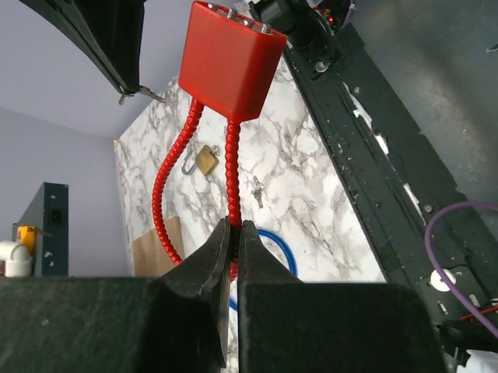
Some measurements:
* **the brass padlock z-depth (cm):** 77
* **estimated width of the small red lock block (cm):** 3
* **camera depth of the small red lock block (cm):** 10
